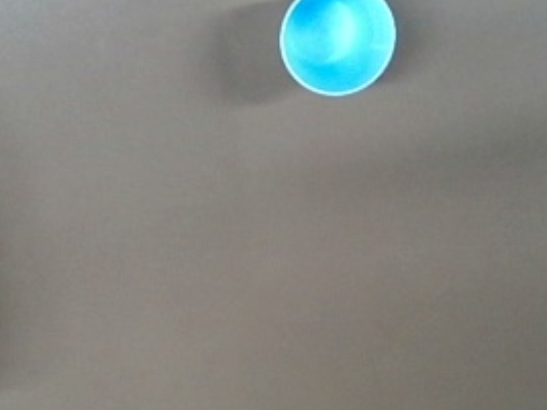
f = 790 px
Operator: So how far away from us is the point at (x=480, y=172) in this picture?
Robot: about 65.3 cm
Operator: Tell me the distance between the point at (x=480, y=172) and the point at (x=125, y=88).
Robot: about 29.1 cm
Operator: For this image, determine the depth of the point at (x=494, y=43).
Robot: about 62.6 cm
